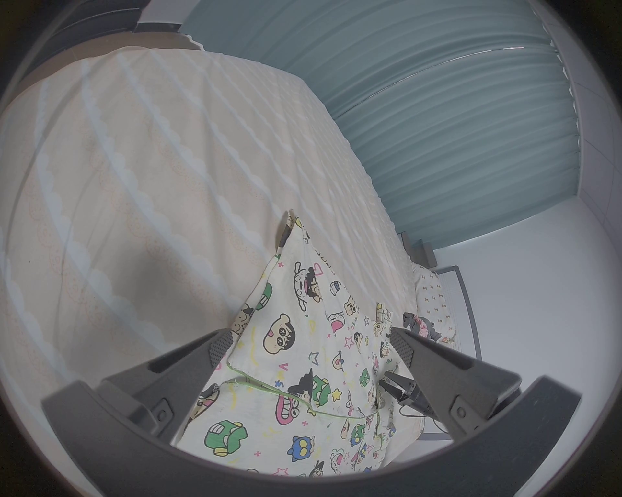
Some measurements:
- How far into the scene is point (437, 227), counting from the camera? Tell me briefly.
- The photo places point (437, 227) at a depth of 148.9 centimetres.
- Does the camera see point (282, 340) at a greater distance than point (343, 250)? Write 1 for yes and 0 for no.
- 0
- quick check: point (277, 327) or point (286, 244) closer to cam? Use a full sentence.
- Of point (277, 327) and point (286, 244), nearest the camera position is point (277, 327).
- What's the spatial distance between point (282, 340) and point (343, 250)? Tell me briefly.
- The distance from point (282, 340) to point (343, 250) is 26.9 centimetres.
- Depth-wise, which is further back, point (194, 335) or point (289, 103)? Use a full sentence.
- Ranking point (194, 335) and point (289, 103) by depth, the farther comes out as point (289, 103).
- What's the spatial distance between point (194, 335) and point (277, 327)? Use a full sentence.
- A straight line from point (194, 335) to point (277, 327) would be 8.6 centimetres long.
